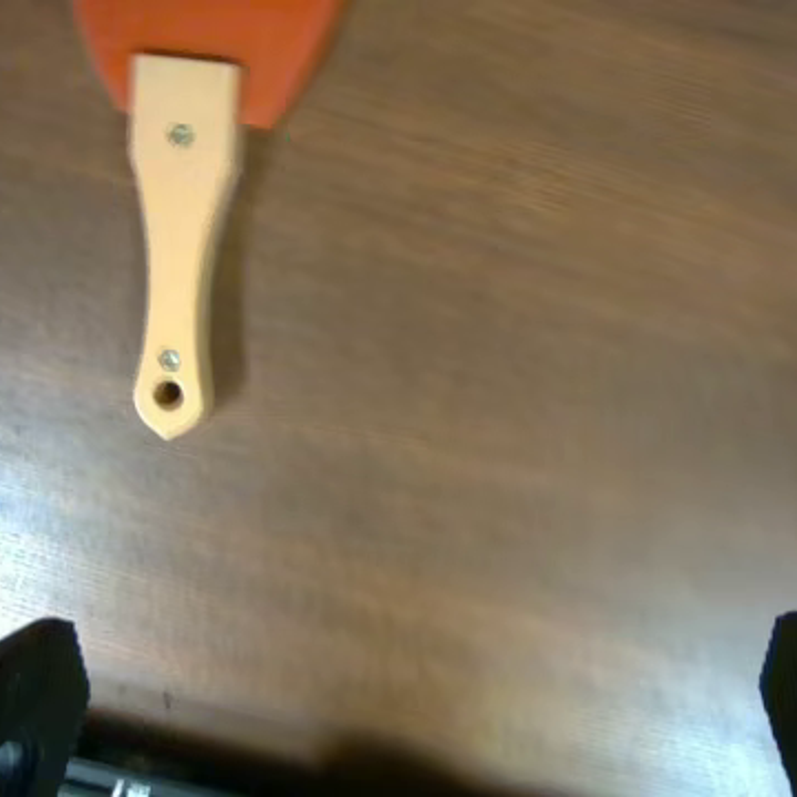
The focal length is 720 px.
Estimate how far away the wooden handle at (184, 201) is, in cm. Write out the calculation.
Physical span ~ 12.5 cm
Edges: (184, 58), (184, 430)
Span in pixels = 430 - 58 = 372 px
Distance = focal length * physical span / span in pixels = 720 * 12.5 / 372 = 24.2 cm
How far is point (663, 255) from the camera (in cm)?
25.9
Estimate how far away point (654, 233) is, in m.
0.257
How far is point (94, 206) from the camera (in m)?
0.260
